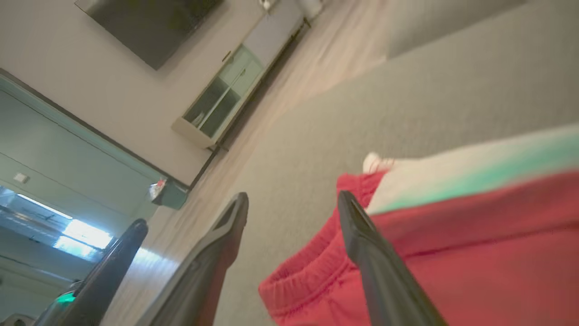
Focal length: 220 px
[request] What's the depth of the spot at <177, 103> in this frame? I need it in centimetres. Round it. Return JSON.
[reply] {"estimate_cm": 215}
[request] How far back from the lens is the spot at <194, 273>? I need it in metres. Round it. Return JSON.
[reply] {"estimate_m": 0.07}
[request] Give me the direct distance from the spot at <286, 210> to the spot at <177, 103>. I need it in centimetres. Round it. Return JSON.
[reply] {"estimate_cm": 232}
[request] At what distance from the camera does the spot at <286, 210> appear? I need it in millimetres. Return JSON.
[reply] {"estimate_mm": 263}
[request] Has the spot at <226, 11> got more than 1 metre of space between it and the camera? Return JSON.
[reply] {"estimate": true}
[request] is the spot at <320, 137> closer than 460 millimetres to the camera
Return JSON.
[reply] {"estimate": true}
